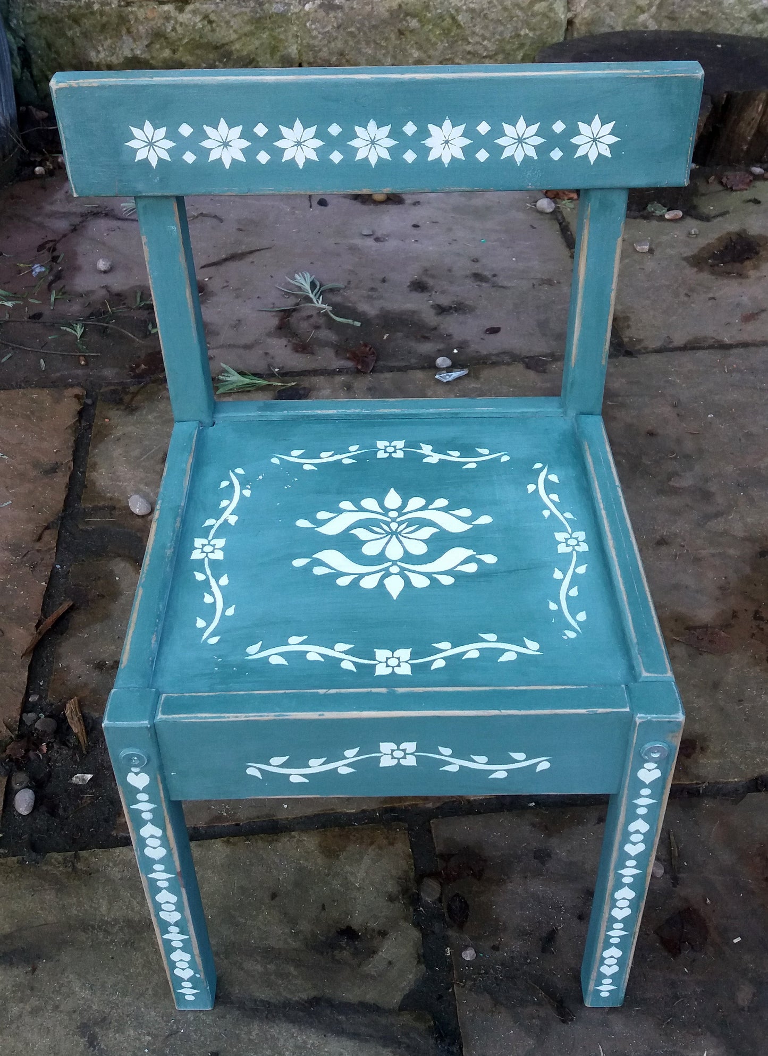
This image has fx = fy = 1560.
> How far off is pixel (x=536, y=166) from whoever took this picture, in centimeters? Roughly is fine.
77
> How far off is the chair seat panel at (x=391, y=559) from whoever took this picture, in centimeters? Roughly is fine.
76
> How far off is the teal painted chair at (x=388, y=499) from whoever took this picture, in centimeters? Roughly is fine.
80
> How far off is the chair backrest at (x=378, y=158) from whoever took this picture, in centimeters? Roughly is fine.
77
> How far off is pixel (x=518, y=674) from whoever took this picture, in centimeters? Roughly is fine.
70
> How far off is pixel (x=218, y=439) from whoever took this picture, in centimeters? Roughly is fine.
84
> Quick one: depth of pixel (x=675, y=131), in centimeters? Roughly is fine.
76
